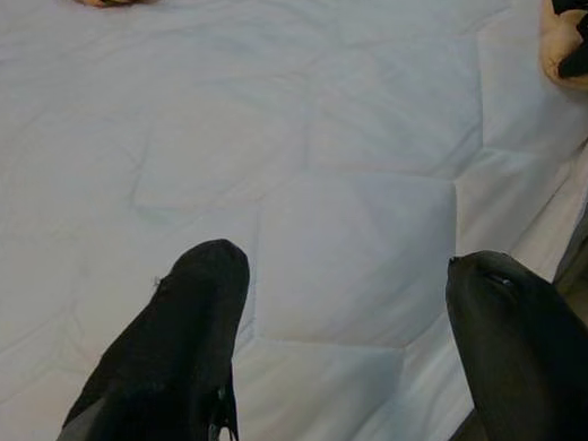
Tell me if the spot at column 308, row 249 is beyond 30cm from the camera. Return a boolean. False
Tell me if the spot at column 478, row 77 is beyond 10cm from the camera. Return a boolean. True
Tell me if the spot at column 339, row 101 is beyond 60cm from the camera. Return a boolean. False
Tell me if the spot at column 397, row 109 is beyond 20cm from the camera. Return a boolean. True
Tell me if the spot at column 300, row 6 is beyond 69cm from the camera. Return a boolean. False
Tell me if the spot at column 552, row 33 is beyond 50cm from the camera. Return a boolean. False
